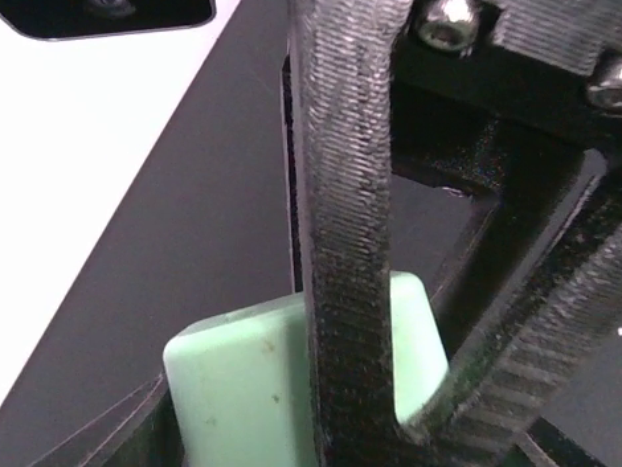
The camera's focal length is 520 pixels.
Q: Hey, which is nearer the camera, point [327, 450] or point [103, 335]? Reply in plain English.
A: Pretty sure it's point [327, 450].
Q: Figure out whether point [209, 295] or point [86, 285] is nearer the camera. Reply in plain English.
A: Point [209, 295] sits closer.
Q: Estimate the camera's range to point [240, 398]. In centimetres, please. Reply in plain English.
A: 7.1 centimetres or so.
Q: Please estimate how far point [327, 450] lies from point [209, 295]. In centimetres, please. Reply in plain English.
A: roughly 39.4 centimetres
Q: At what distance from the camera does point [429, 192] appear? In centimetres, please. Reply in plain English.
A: 39.6 centimetres.
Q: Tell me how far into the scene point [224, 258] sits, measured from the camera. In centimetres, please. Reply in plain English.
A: Maybe 46.0 centimetres.
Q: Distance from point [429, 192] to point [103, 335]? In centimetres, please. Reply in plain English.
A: My estimate is 32.0 centimetres.
